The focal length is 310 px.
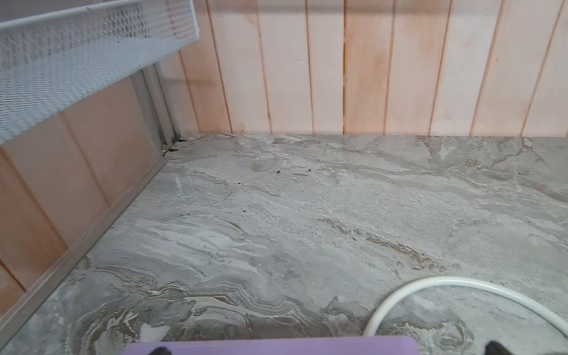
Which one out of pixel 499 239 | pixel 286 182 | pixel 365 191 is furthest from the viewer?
pixel 286 182

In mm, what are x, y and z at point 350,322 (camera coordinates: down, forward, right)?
(99, 217, 49)

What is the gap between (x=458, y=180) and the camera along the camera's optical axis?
0.328 metres

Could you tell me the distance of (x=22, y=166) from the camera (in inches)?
14.60

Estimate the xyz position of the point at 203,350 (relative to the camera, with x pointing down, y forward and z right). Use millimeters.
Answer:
(86, 169, -41)

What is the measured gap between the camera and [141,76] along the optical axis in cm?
46.8

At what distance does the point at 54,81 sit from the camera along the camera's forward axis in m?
0.221

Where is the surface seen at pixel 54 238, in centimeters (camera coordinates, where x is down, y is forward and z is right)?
(5.6, 33.4, -21.9)

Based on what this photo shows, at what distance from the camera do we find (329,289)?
0.789ft

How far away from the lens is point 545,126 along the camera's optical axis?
0.407 meters

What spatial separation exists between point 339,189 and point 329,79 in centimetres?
16.7

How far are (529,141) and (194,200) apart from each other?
43.5cm

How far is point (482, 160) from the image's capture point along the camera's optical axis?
1.162 ft

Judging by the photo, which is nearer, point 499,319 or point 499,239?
point 499,319

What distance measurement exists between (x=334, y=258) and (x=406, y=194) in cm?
11.6

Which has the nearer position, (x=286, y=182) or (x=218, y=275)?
(x=218, y=275)

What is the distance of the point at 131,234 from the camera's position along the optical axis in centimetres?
32.1

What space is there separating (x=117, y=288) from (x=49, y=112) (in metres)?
0.136

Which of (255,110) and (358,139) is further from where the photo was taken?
(255,110)

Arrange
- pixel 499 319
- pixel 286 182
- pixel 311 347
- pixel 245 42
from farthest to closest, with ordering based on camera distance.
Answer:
1. pixel 245 42
2. pixel 286 182
3. pixel 499 319
4. pixel 311 347

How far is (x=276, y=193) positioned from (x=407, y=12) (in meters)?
0.269

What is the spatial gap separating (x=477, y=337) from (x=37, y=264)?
0.372 meters

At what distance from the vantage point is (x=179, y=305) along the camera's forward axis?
0.249 m
